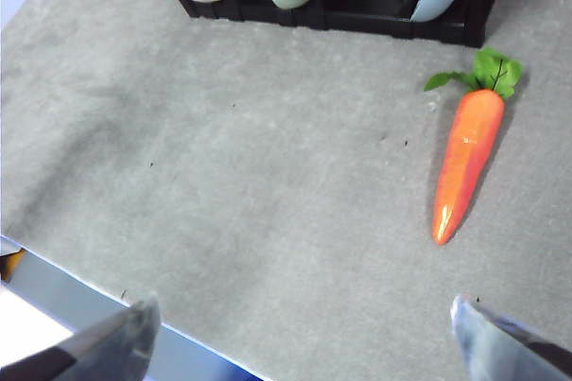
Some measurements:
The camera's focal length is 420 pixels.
### Find the left/right offset of the carrot relative to the tips of the gripper.
Right 16 cm

### Give the along-axis distance from the fingertip plane to the carrot.
29 cm

